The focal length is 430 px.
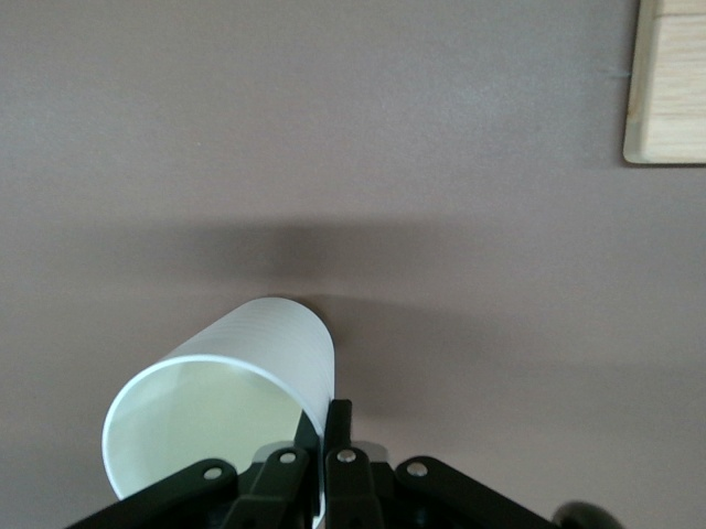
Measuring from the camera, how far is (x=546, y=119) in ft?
0.618

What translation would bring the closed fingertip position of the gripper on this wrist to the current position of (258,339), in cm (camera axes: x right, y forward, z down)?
(-2.2, -1.8, -3.5)

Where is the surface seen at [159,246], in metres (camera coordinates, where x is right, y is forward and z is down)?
(-0.101, 0.219, -0.010)

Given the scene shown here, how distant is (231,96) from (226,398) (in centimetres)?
14.0

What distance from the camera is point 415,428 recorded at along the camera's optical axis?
0.737 ft

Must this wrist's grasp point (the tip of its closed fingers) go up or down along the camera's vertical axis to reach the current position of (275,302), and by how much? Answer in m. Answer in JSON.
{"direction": "up", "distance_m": 0.043}

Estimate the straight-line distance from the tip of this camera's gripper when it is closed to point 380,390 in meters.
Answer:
0.063

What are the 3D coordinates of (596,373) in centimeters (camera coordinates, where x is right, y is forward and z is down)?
(11.9, 20.9, 5.3)

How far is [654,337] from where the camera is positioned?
7.97 inches

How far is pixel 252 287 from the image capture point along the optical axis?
0.716 feet

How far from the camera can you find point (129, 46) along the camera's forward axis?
0.201 meters

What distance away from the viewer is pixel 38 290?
0.760 feet

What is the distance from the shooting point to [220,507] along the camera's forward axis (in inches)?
4.13

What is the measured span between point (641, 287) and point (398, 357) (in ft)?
0.392

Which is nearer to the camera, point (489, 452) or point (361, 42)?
point (361, 42)

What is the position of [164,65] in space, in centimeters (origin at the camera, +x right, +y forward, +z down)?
(-9.1, 20.1, -9.5)

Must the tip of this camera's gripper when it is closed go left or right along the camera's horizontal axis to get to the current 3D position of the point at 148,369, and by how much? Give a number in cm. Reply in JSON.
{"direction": "left", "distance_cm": 5.1}

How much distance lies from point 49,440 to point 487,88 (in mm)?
308

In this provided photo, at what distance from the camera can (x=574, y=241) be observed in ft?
0.648

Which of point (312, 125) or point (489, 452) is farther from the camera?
point (489, 452)

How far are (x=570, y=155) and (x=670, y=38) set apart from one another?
55 mm

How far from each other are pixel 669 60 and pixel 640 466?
19.2 cm

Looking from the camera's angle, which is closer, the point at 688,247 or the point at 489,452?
the point at 688,247

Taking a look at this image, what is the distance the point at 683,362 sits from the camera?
203mm

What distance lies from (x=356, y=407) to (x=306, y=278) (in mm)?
74
